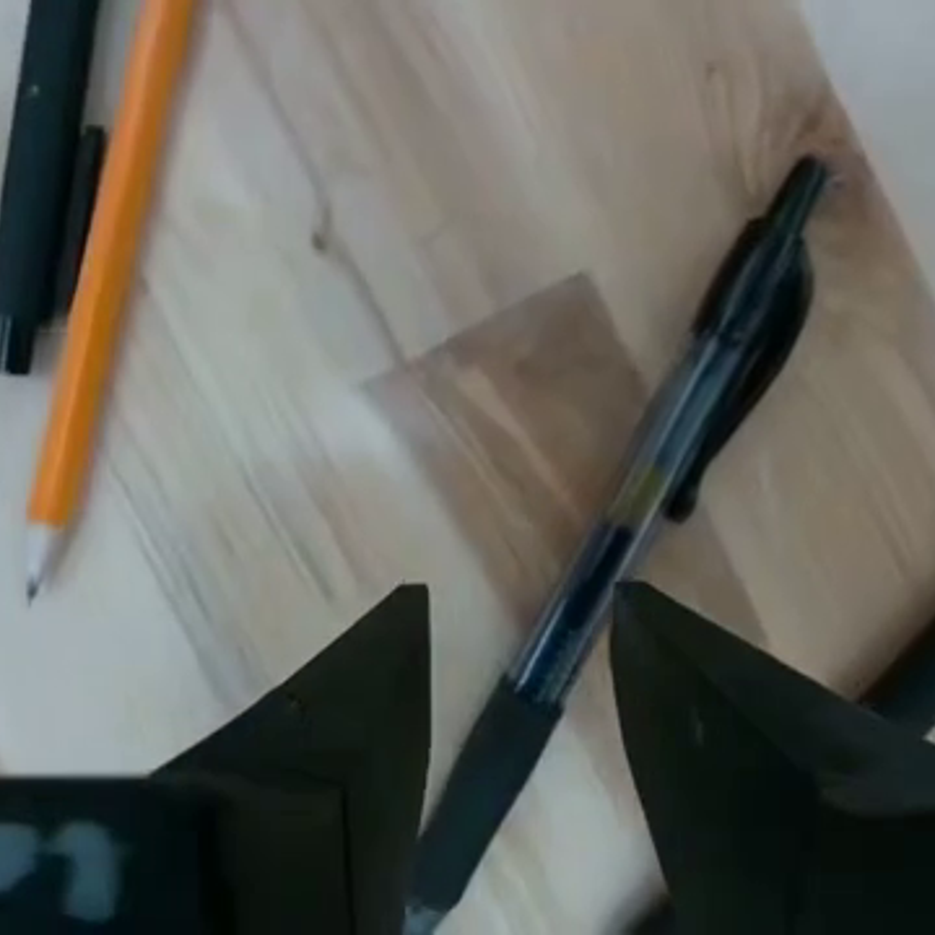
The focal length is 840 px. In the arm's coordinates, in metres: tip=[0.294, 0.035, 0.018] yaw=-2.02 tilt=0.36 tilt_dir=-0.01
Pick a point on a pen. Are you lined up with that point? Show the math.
Pen: pixel (58, 53)
Spot straight below the gripper: (540, 595)
Error right in the picture ~ -0.074 m
Error up in the picture ~ 0.086 m
Picture right, in the arm's axes = (cos(yaw), sin(yaw)) = (cos(-2.02), sin(-2.02)) = (-0.434, -0.901)
Picture up, in the arm's axes = (-sin(yaw), cos(yaw)) = (0.901, -0.434)
Move = error right * picture right + error up * picture up = -0.074 * (-0.434, -0.901) + 0.086 * (0.901, -0.434) = (0.110, 0.029) m
New position = tip + move = (0.294, 0.035) + (0.110, 0.029) = (0.404, 0.064) m
Length of the move = sqrt(0.110**2 + 0.029**2) = 0.114 m
Lined up (within 0.02 m)? 0.114 >= 0.02, so no
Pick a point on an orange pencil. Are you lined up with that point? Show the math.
Orange pencil: pixel (102, 307)
Spot straight below the gripper: (540, 595)
Error right in the picture ~ -0.070 m
Error up in the picture ~ 0.047 m
Picture right, in the arm's axes = (cos(yaw), sin(yaw)) = (cos(-2.02), sin(-2.02)) = (-0.434, -0.901)
Picture up, in the arm's axes = (-sin(yaw), cos(yaw)) = (0.901, -0.434)
Move = error right * picture right + error up * picture up = -0.070 * (-0.434, -0.901) + 0.047 * (0.901, -0.434) = (0.073, 0.043) m
New position = tip + move = (0.294, 0.035) + (0.073, 0.043) = (0.367, 0.078) m
Length of the move = sqrt(0.073**2 + 0.043**2) = 0.085 m
Lined up (within 0.02 m)? 0.085 >= 0.02, so no
